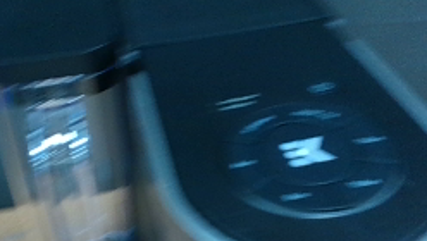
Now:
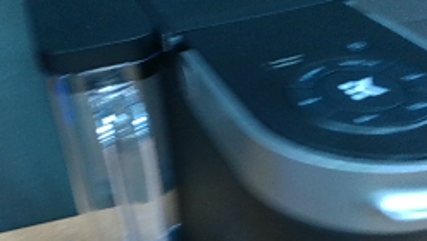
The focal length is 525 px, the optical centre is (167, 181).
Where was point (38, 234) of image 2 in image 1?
[7, 220]
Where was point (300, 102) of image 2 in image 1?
[232, 163]
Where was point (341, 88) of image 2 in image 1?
[283, 149]
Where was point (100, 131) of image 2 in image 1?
[33, 153]
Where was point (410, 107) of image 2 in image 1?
[350, 184]
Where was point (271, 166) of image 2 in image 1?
out of view
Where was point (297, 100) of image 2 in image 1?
[229, 161]
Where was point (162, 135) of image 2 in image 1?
[112, 153]
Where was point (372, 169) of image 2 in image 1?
out of view
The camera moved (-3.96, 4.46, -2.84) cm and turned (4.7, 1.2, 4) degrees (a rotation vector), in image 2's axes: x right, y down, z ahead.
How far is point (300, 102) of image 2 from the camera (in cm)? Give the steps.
Match in image 1: (232, 163)
Lens distortion: small
Corrected for the turn = (232, 163) rotated by (-4.7, -1.2, -4) degrees = (221, 202)
Parallax in y = 202 - 102 = 100 px
Pixels from centre = 202 - 181 = 21 px
Depth = (focal length * move down - pixels from centre * move ahead) / parallax = (525 * 4.46 - 21 * (-2.84)) / 100 = (2341.5 - (-59.64)) / 100 = 2401.14 / 100 = 24.0 cm
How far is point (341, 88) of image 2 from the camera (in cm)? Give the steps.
Match in image 1: (283, 149)
Lens distortion: small
Corrected for the turn = (283, 149) rotated by (-4.7, -1.2, -4) degrees = (270, 185)
Parallax in y = 185 - 88 = 97 px
Pixels from centre = 185 - 181 = 4 px
Depth = (focal length * move down - pixels from centre * move ahead) / parallax = (525 * 4.46 - 4 * (-2.84)) / 97 = (2341.5 - (-11.36)) / 97 = 2352.86 / 97 = 24.3 cm
